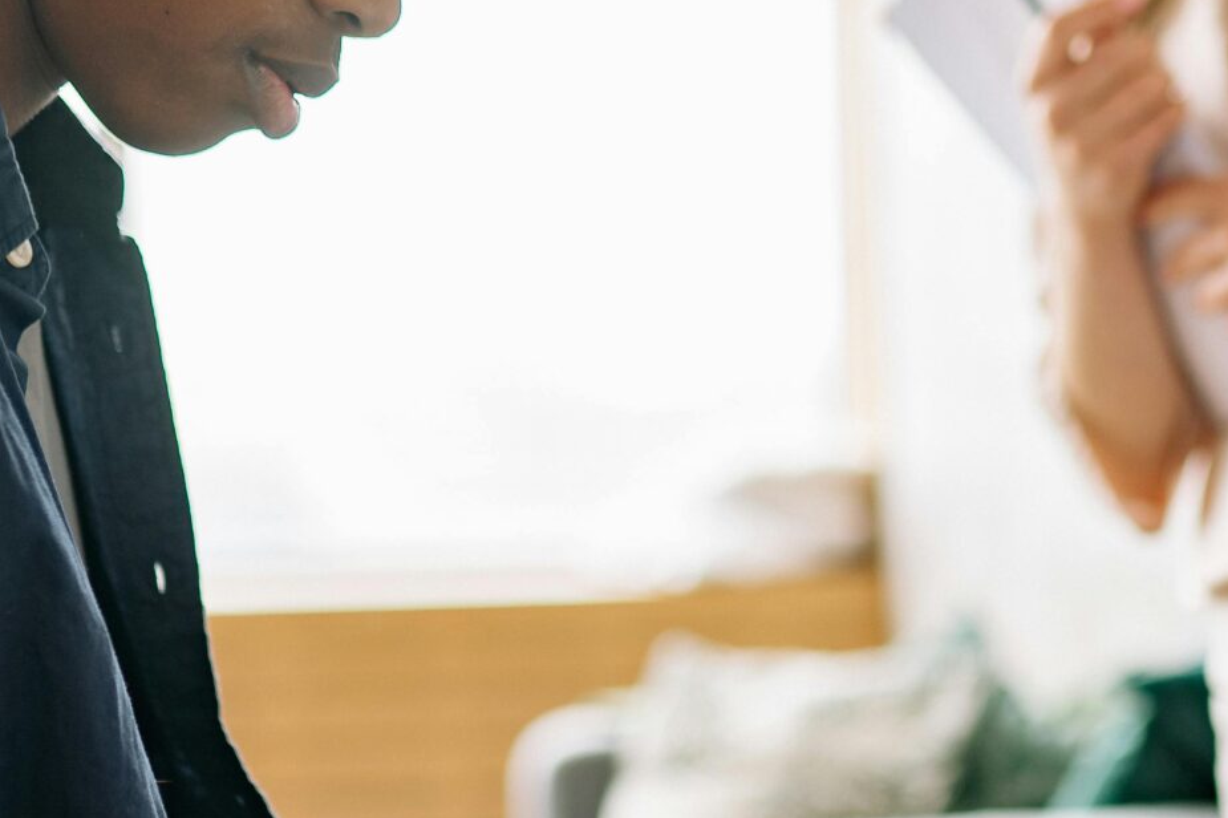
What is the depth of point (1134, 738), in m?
3.059
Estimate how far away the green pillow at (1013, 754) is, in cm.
356.6
